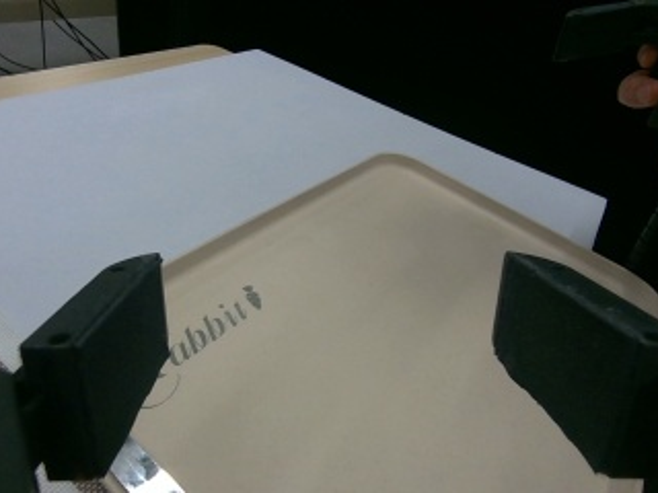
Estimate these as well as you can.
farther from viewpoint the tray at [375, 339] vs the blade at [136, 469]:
the tray
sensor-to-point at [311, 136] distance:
19 inches
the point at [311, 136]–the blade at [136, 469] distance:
15 inches
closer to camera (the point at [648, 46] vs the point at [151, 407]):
the point at [151, 407]
